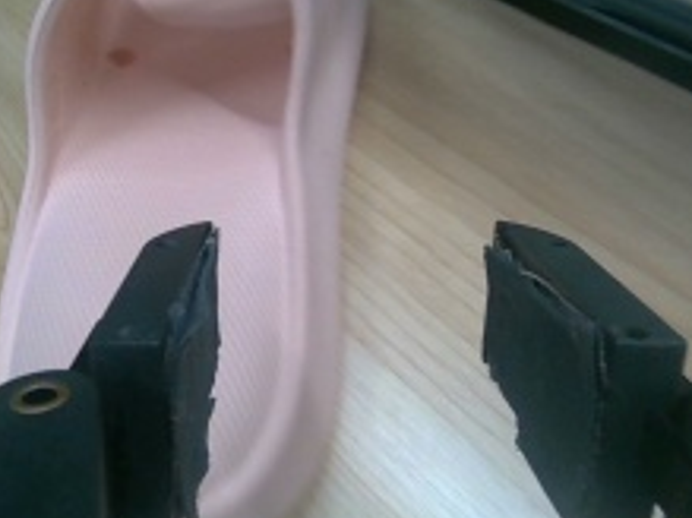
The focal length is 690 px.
1. how far is it the spot at (488, 184) to the side wall at (323, 219)
Somewhere around 0.058 meters.
2. Need the closer of the spot at (526, 203) and the spot at (668, 443) to the camera.
The spot at (668, 443) is closer.
3. In this image, is the spot at (605, 503) over 0.04 meters away from the camera?
Yes
